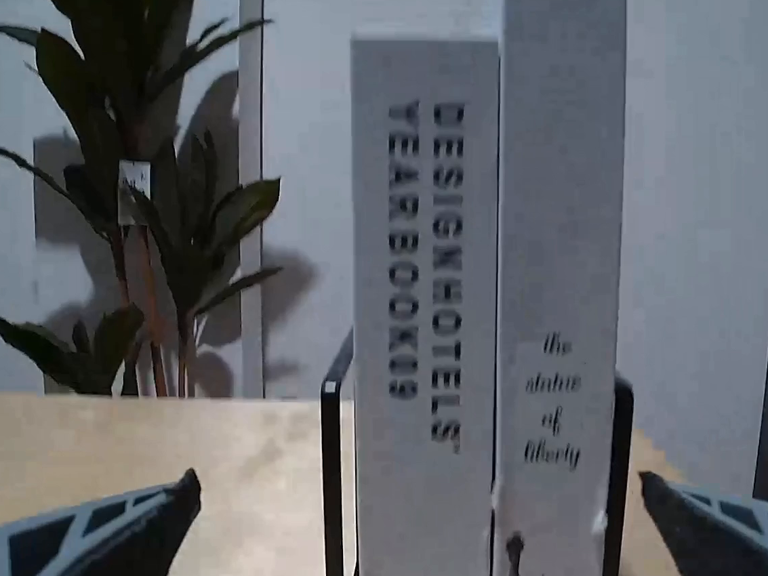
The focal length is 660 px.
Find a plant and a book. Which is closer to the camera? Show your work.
Plant: pixel (114, 83), depth: about 121.4 cm
Book: pixel (421, 92), depth: about 19.9 cm
Comparison: 19.9 < 121.4
Closer: book
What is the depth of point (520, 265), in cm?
20.8
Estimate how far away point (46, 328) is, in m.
1.42
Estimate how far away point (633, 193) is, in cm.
147.1
